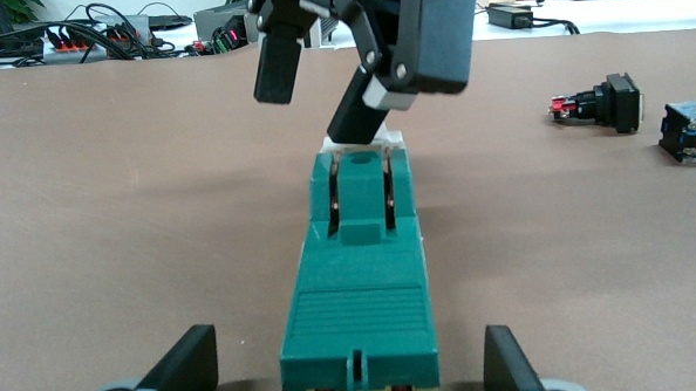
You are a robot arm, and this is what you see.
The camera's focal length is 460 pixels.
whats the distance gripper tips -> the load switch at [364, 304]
37 mm.
